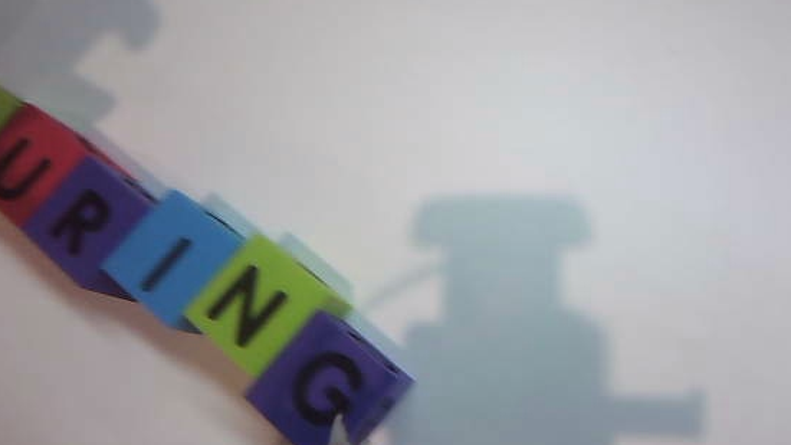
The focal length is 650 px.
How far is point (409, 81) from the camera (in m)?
0.38
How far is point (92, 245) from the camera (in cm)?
32.2
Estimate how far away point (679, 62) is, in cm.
36.0
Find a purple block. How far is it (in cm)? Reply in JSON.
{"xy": [95, 208], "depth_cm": 32.7}
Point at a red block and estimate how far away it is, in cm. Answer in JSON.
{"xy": [22, 167], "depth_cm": 34.0}
